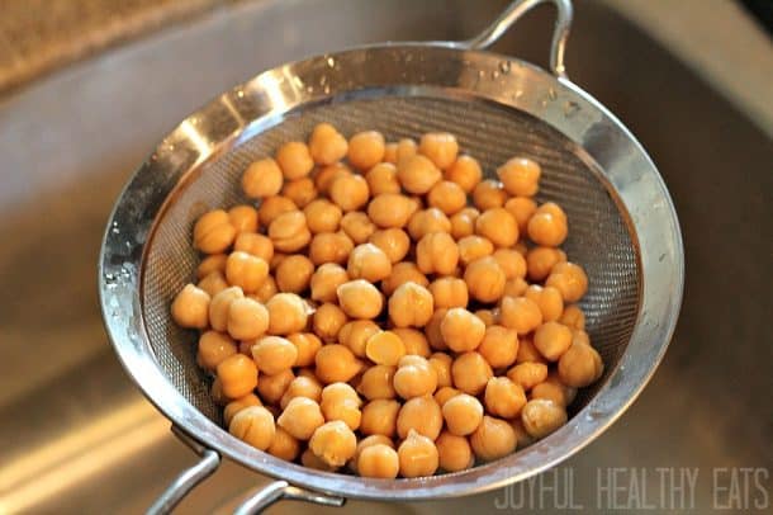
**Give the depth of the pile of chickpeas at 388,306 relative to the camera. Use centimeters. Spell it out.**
Thirty-three centimetres.

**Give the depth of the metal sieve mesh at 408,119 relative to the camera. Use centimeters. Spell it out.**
Thirty-six centimetres.

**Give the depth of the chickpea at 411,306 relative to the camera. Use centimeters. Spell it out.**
Thirty-two centimetres.

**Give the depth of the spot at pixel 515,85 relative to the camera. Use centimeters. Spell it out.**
Thirty-four centimetres.

